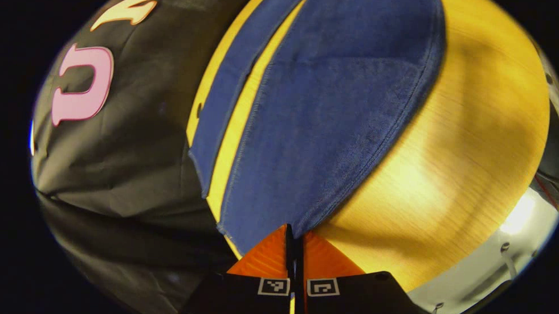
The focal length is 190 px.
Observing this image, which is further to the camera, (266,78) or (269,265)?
(266,78)

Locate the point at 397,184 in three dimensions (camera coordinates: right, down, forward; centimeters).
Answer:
(8.1, 2.2, 10.5)

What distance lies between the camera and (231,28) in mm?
508

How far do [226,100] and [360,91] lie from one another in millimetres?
296

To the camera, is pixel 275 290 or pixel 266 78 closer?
pixel 275 290

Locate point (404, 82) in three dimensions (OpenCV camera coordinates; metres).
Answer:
(0.087, -0.061, 0.097)

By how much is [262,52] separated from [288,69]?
0.391 ft

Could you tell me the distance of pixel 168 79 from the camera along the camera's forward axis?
0.545 m

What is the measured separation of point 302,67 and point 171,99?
2.117ft

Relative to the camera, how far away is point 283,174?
0.190m

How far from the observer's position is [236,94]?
0.319 meters

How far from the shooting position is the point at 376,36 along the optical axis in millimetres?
110

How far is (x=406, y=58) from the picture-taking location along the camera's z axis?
93 mm

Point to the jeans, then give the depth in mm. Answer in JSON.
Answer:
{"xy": [322, 118], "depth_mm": 156}

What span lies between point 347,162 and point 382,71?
0.291 ft

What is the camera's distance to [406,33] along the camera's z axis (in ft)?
0.286

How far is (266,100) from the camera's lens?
8.92 inches

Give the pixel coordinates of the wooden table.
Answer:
(465, 164)

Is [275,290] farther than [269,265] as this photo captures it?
No
